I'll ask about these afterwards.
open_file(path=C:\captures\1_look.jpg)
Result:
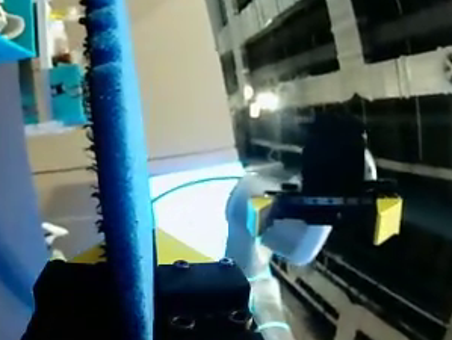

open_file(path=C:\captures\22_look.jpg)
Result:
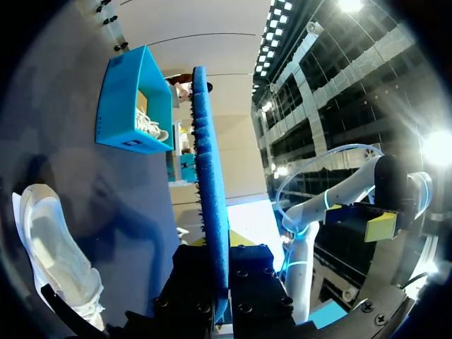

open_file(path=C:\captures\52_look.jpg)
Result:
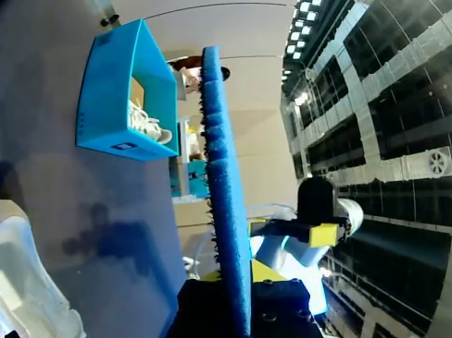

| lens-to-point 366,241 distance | 4.1 m |
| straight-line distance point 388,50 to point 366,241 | 5.0 m |
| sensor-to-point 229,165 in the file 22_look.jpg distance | 2.5 m |
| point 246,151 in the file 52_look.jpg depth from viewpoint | 2.6 m |
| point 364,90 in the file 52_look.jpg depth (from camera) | 3.7 m |
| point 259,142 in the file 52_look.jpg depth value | 2.6 m |
